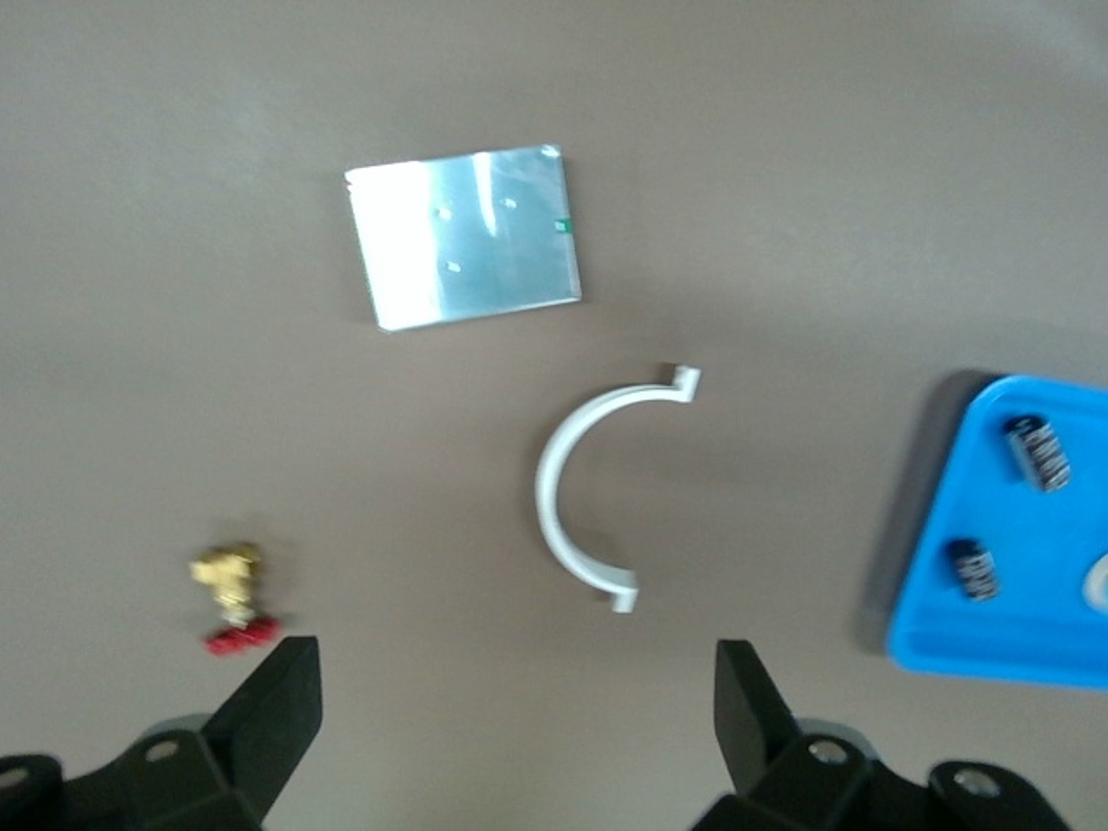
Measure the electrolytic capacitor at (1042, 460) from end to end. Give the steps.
True span ≈ 6.5 cm
Edges: (1020, 416), (1057, 489)
Span in the image = √((1057 - 1020)² + (489 - 416)²) = 82 px
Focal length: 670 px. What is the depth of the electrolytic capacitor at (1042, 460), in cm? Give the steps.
Distance from the camera = focal length × true span / span in the image = 670 × 6.5 / 82 = 53.1 cm
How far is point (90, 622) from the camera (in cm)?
50.1
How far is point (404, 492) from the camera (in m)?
0.51
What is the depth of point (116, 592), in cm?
49.8
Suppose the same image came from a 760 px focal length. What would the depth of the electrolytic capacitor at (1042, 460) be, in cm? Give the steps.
Distance from the camera = focal length × true span / span in the image = 760 × 6.5 / 82 = 60.2 cm
